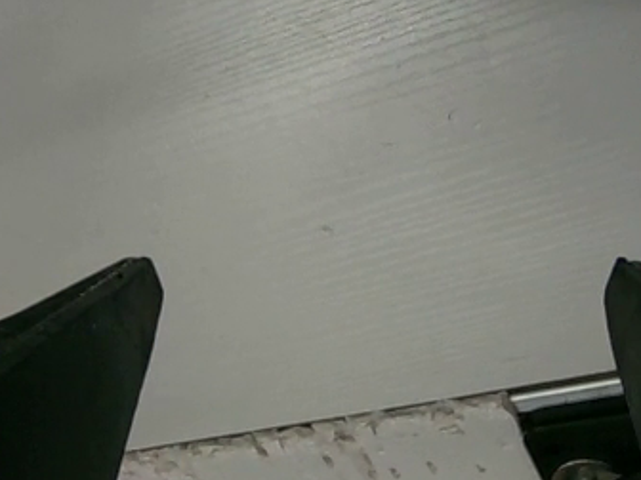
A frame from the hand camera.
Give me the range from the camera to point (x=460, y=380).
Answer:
29.7cm
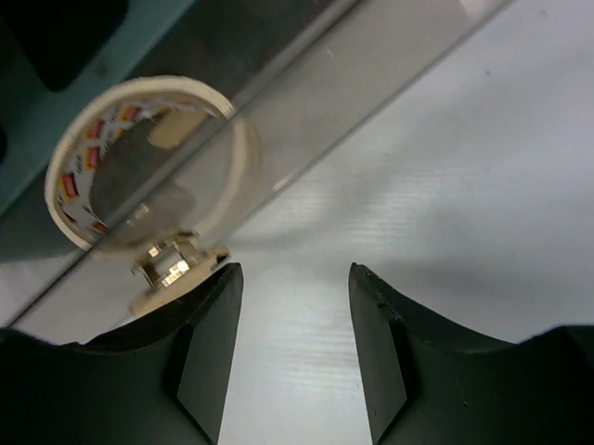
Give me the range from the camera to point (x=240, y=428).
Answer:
25.4cm
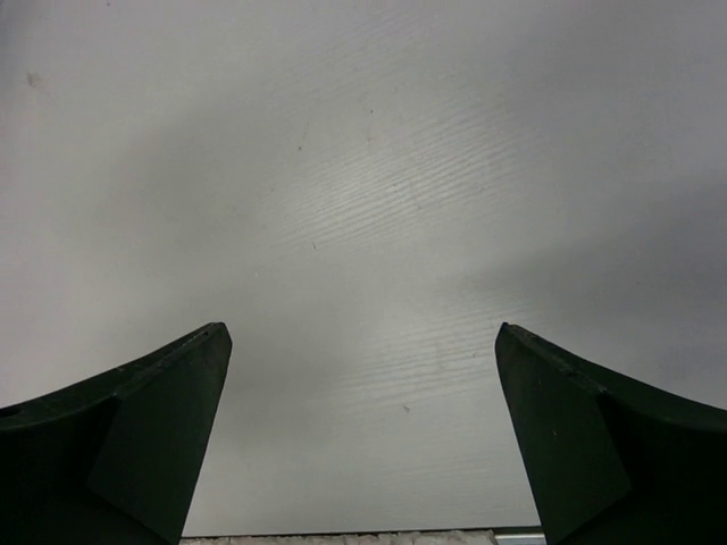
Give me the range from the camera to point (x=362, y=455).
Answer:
33.1cm
